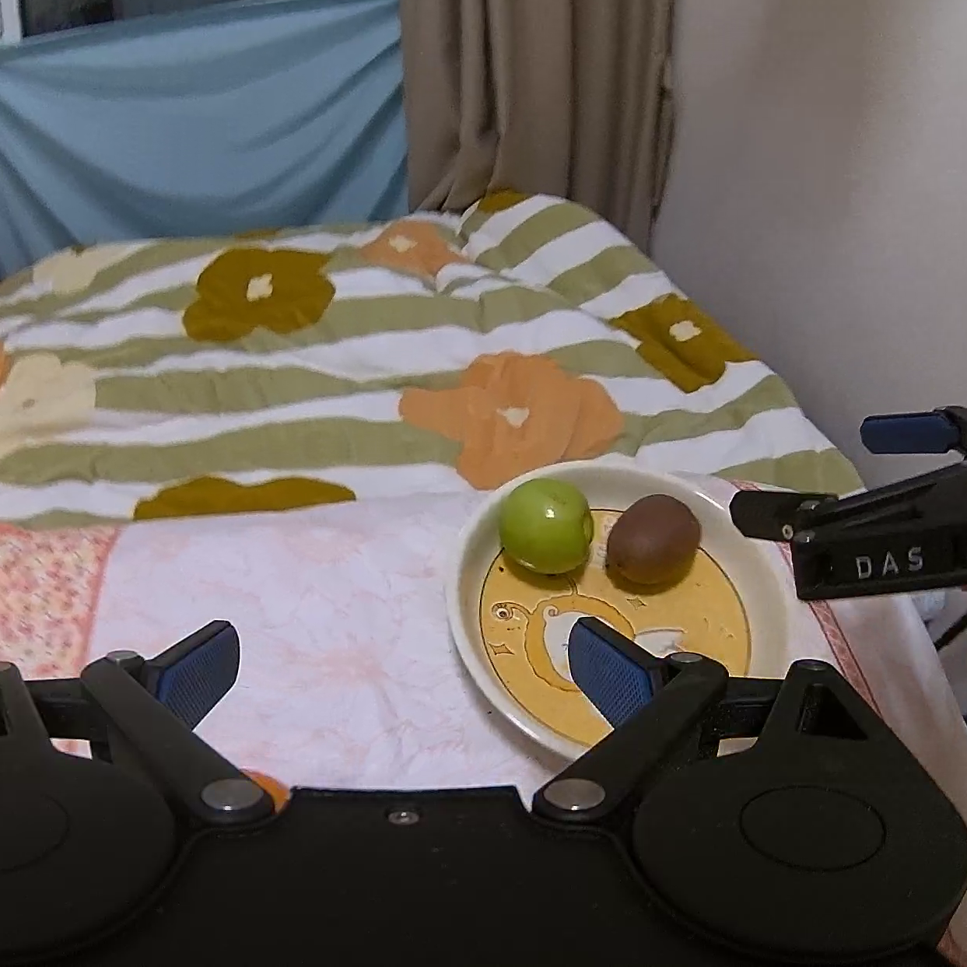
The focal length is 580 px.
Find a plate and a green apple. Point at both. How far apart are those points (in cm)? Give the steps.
Plate: pixel (731, 610), depth ≈ 30.2 cm
Green apple: pixel (545, 515), depth ≈ 30.2 cm
Offset in the image plane ≈ 13.3 cm
Depth offset = 30.2 - 30.2 = 0.0 cm
Total distance = sqrt(offset in the image plane^2 + depth offset^2) = sqrt(13.3^2 + 0.0^2) = 13.3 cm
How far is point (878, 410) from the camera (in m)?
0.723
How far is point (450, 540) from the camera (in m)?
0.353
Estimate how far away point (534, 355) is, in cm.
78.5
